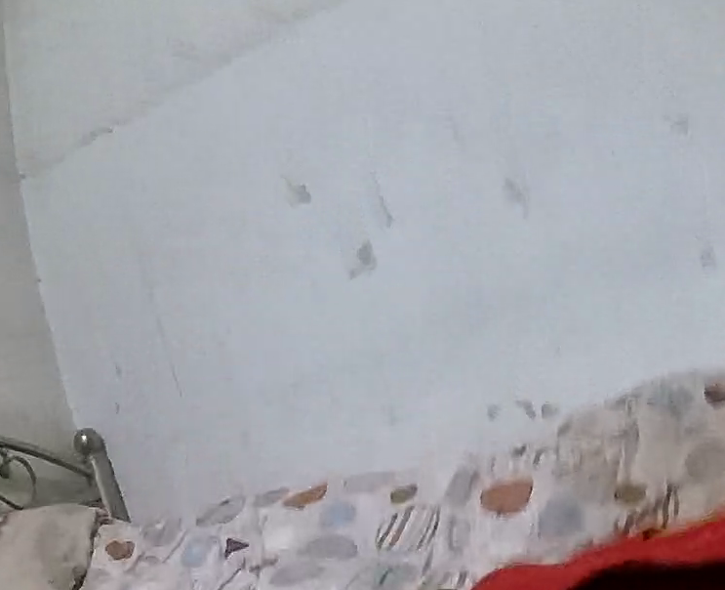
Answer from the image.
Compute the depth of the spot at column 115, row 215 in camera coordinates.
approximately 2098 millimeters

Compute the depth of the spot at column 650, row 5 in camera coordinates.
approximately 1691 millimeters

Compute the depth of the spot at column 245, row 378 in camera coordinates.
approximately 1919 millimeters

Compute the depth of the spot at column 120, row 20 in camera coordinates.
approximately 2185 millimeters

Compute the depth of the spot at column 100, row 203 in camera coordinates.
approximately 2121 millimeters

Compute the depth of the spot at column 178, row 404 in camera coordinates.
approximately 1976 millimeters

